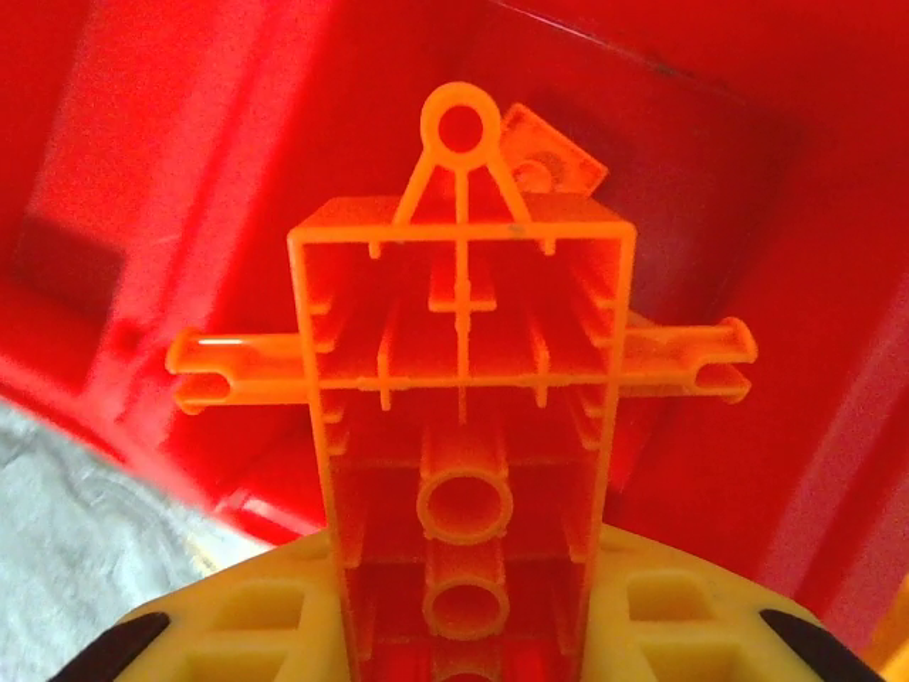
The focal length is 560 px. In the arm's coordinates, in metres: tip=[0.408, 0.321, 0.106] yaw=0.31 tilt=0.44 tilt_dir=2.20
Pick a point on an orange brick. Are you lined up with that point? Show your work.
Orange brick: at (462, 428)
Spot straight below the gripper: (462, 551)
Offset right in the picture: about 0.005 m
Offset up in the picture: about 0.025 m
Picture right, in the arm's axes = (cos(yaw), sin(yaw)) = (cos(0.31), sin(0.31)) = (0.952, 0.305)
Picture up, in the arm's axes = (-sin(yaw), cos(yaw)) = (-0.305, 0.952)
Move = offset right * picture right + offset up * picture up = 0.005 * (0.952, 0.305) + 0.025 * (-0.305, 0.952) = (-0.003, 0.025) m
New position = tip + move = (0.408, 0.321) + (-0.003, 0.025) = (0.405, 0.346) m
Length of the move = sqrt((-0.003)^2 + 0.025^2) = 0.025 m
Lined up (within 0.02 m)? 0.025 >= 0.02, so no
